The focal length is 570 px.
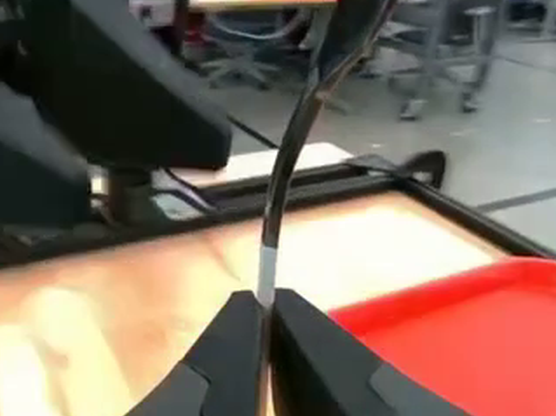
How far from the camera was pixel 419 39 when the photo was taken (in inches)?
130.19

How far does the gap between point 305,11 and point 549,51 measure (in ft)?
7.416

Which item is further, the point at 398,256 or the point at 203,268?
the point at 398,256

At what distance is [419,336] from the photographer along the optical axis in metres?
0.494

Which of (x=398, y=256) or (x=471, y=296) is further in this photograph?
(x=398, y=256)

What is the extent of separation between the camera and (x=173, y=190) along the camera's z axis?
62.9cm

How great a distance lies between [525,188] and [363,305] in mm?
2136

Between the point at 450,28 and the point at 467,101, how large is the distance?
41.8 cm

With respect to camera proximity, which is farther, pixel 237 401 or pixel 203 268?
pixel 203 268

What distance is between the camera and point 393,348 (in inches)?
18.74

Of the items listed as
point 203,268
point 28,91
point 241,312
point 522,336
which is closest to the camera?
point 241,312

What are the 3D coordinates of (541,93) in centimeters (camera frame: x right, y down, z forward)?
(154.7, -68.6, 363.8)

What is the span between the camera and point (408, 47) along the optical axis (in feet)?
10.818

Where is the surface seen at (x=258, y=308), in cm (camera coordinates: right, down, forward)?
(-0.4, 1.7, 9.9)

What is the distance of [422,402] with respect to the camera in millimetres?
67

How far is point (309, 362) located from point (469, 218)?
0.627 meters

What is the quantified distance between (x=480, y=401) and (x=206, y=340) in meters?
0.405

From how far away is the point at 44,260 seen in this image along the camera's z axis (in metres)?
0.535

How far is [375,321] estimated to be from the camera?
1.628 feet

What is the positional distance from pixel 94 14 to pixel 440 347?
17.16 inches

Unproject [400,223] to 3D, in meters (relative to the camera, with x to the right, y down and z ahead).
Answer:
(0.134, 0.018, 0.668)

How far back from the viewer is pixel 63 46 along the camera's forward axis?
0.119m

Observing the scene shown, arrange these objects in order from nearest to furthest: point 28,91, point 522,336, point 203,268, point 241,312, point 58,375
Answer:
point 241,312 → point 28,91 → point 58,375 → point 522,336 → point 203,268
